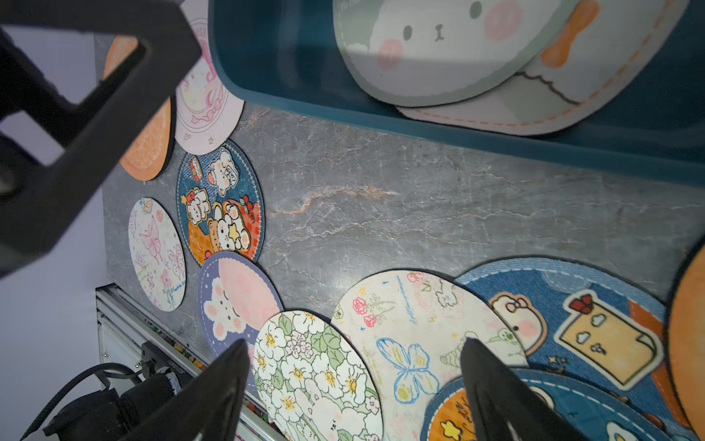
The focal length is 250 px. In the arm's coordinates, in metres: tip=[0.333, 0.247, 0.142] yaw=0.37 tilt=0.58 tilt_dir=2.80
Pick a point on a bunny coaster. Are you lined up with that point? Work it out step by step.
Bunny coaster: pixel (238, 299)
Spot straight below the gripper: (421, 266)
Error right in the image ~ -0.235 m
Error up in the image ~ -0.074 m
Image right, in the arm's axes = (cos(yaw), sin(yaw)) = (cos(0.37), sin(0.37)) = (0.932, 0.362)
Image up, in the arm's axes = (-sin(yaw), cos(yaw)) = (-0.362, 0.932)
Move = error right * image right + error up * image up = -0.235 * (0.932, 0.362) + (-0.074) * (-0.362, 0.932) = (-0.192, -0.154) m
Goal = tip + move = (0.333, 0.247) + (-0.192, -0.154) = (0.141, 0.093) m
Distance to move = sqrt((-0.192)**2 + (-0.154)**2) = 0.246 m
Lined up (within 0.02 m)? 0.246 >= 0.02, so no
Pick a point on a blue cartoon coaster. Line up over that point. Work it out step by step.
Blue cartoon coaster: pixel (219, 195)
Spot straight below the gripper: (421, 266)
Error right in the image ~ -0.259 m
Error up in the image ~ 0.053 m
Image right, in the arm's axes = (cos(yaw), sin(yaw)) = (cos(0.37), sin(0.37)) = (0.932, 0.362)
Image up, in the arm's axes = (-sin(yaw), cos(yaw)) = (-0.362, 0.932)
Move = error right * image right + error up * image up = -0.259 * (0.932, 0.362) + 0.053 * (-0.362, 0.932) = (-0.261, -0.044) m
Goal = tip + move = (0.333, 0.247) + (-0.261, -0.044) = (0.072, 0.203) m
Distance to move = sqrt((-0.261)**2 + (-0.044)**2) = 0.265 m
Lined up before the move (within 0.02 m)? 0.265 >= 0.02, so no
